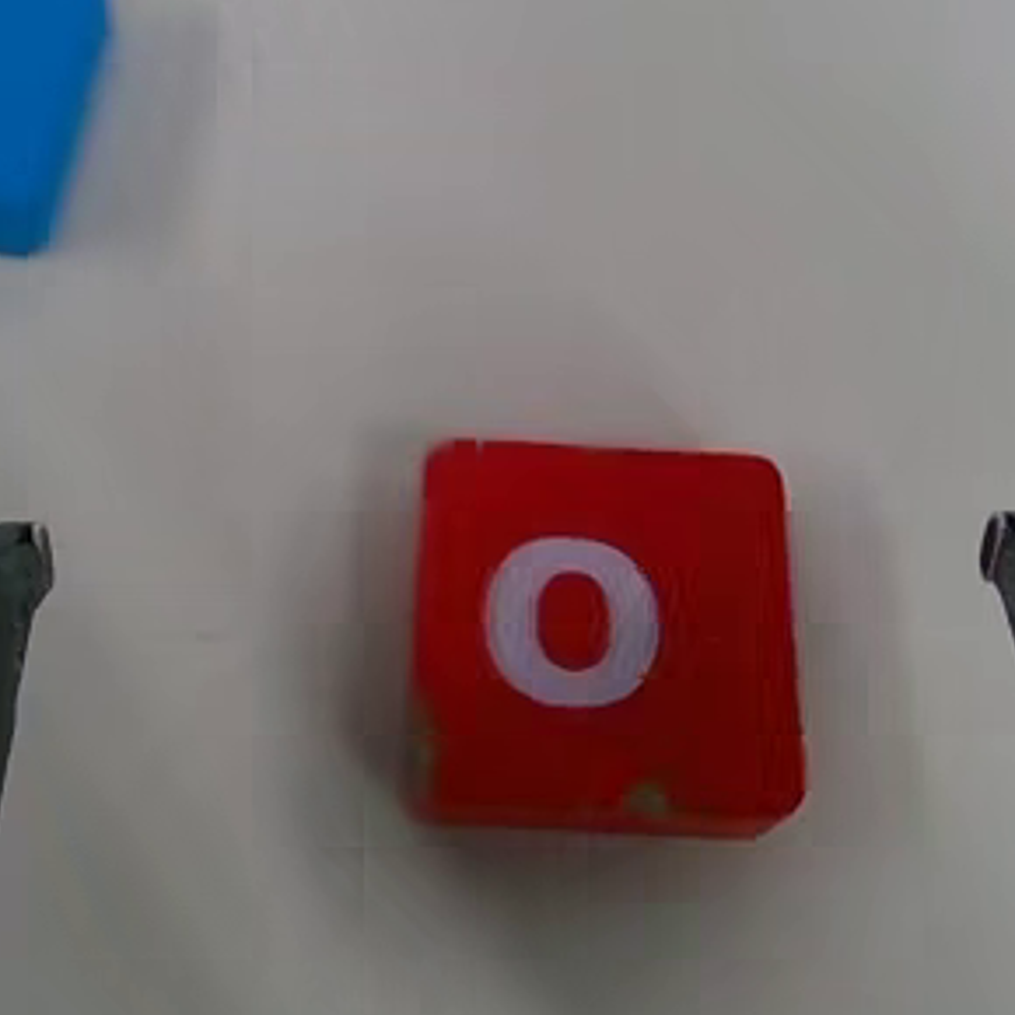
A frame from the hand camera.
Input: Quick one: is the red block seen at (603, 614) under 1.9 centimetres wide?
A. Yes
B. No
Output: B.
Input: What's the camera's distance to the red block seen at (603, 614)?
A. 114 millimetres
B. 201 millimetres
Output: A.
